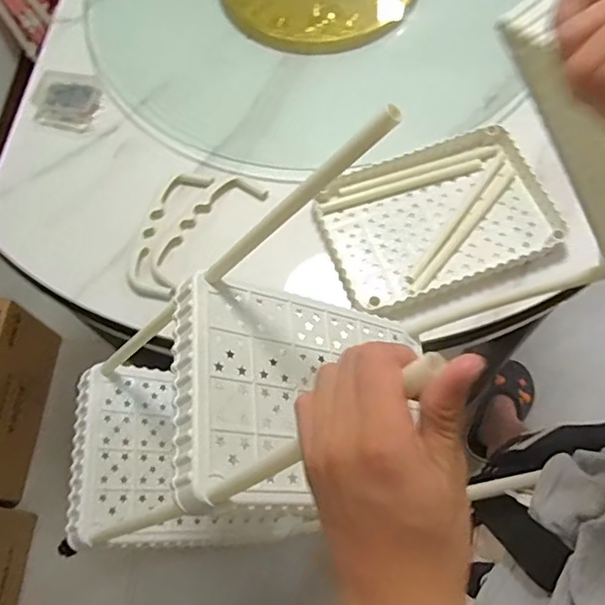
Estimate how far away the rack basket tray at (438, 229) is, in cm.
74.7
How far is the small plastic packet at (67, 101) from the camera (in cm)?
86.9
